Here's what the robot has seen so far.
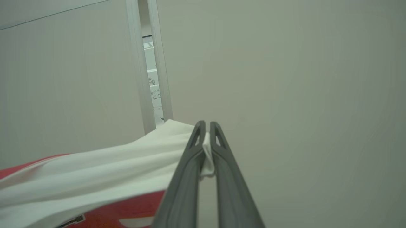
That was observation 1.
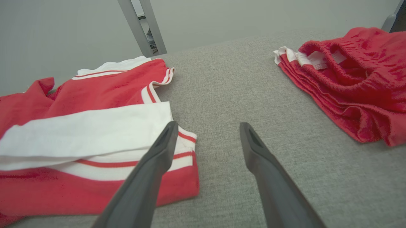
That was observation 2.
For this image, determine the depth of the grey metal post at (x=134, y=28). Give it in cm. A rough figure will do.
~55 centimeters

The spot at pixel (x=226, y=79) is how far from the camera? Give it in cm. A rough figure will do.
~21 centimeters

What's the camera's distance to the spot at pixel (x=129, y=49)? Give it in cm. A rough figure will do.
~59 centimeters

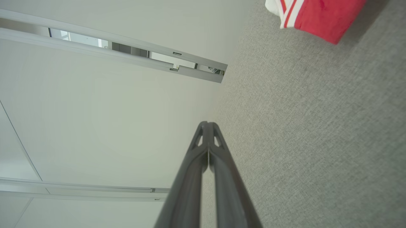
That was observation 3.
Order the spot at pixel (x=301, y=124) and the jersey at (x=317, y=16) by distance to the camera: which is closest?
the jersey at (x=317, y=16)

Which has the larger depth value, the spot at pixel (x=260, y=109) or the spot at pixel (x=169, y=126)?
the spot at pixel (x=169, y=126)

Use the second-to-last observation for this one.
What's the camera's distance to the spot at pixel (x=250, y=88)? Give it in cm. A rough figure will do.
~19 centimeters

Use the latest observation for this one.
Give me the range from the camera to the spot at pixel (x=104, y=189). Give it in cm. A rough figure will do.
~107 centimeters

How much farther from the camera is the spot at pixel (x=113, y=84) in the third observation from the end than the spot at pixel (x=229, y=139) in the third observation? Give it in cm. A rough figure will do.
27 centimeters

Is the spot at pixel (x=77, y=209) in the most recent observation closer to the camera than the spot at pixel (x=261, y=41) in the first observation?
no

